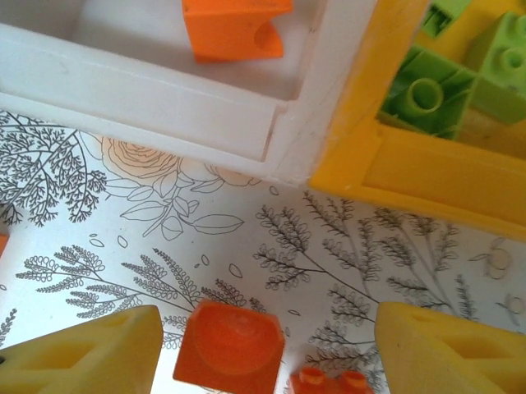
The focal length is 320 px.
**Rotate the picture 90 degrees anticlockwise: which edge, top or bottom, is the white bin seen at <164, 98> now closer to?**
Bottom.

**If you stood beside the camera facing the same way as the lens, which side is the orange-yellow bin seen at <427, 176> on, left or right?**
Right.

